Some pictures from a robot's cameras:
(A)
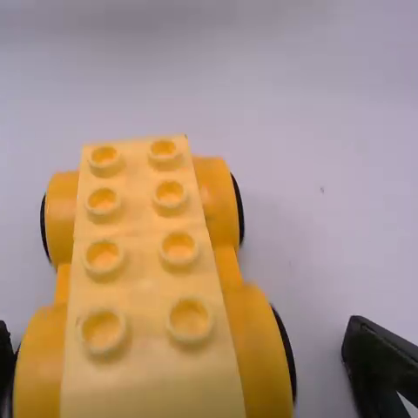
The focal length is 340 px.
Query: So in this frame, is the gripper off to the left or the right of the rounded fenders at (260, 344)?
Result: left
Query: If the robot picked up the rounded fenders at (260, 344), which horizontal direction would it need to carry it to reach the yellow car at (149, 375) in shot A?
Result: left
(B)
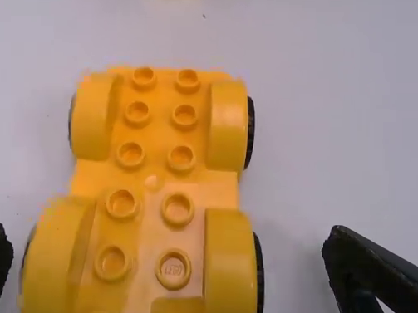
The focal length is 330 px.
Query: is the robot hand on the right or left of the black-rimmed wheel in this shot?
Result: left
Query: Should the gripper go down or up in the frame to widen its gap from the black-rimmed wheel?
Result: down
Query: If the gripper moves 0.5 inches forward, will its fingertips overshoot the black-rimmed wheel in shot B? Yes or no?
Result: no
